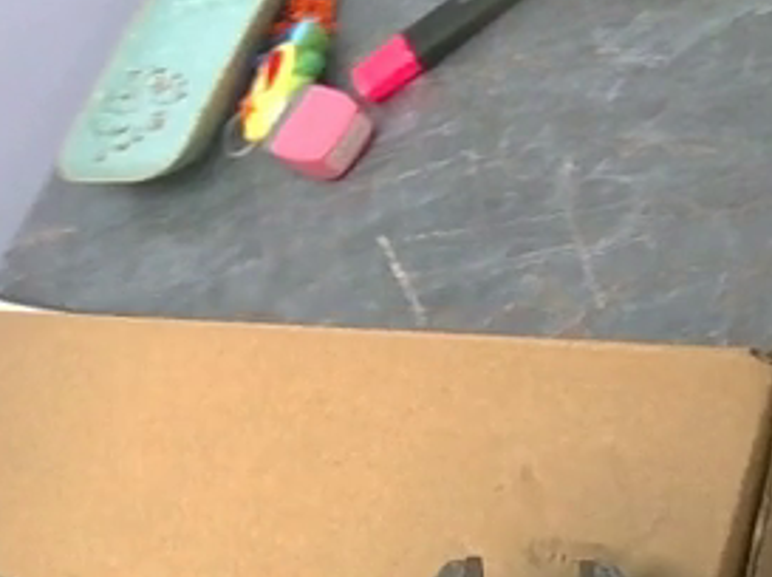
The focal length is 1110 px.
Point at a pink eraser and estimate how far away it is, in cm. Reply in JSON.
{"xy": [320, 134], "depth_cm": 54.4}
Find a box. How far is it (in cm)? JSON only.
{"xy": [253, 493], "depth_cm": 19.3}
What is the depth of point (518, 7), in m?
0.539
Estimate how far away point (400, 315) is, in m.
0.484
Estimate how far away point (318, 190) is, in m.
0.559
